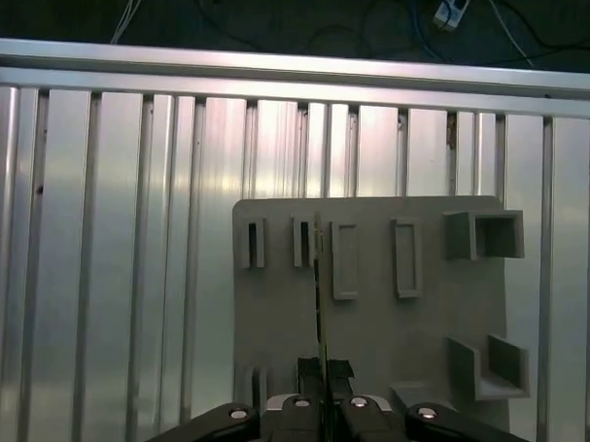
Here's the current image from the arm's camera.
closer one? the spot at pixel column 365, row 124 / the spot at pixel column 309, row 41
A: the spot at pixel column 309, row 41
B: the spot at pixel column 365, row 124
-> B: the spot at pixel column 365, row 124
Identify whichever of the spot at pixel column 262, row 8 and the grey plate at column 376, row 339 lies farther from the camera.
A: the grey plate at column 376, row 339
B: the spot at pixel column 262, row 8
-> B: the spot at pixel column 262, row 8
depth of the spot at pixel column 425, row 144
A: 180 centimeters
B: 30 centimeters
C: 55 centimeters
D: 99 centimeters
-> B: 30 centimeters
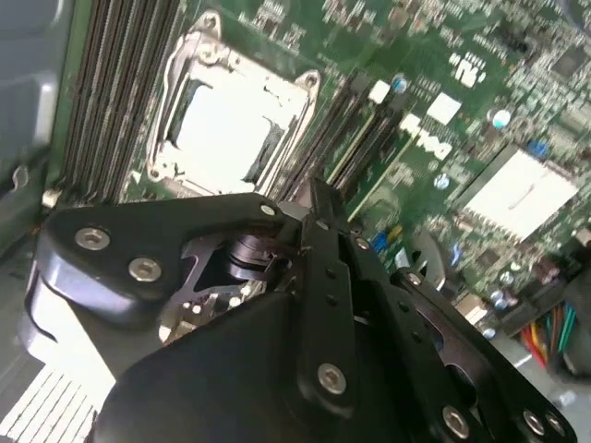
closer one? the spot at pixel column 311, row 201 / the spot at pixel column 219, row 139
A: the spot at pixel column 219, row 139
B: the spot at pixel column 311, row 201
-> B: the spot at pixel column 311, row 201
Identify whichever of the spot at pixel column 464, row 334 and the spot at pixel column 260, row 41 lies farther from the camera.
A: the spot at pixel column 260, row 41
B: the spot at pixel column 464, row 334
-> A: the spot at pixel column 260, row 41
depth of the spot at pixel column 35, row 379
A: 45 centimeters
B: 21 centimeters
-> B: 21 centimeters
